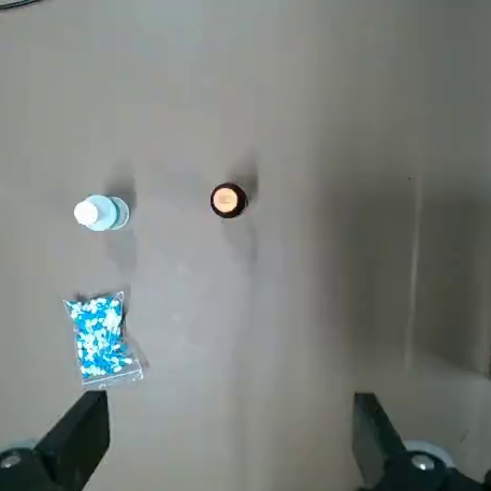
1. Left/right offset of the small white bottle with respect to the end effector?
0.191 m left.
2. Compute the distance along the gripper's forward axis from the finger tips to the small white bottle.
0.366 m.
